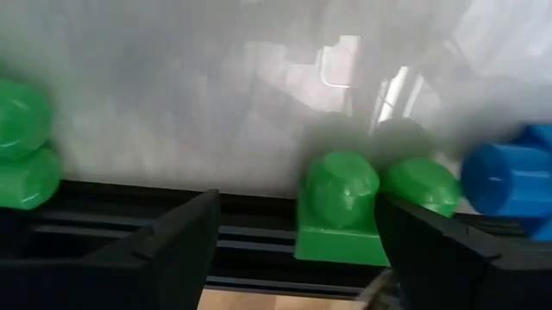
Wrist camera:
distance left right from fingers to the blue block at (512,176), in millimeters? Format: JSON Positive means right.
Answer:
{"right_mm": 73}
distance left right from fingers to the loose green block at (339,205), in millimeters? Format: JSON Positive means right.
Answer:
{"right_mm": 13}
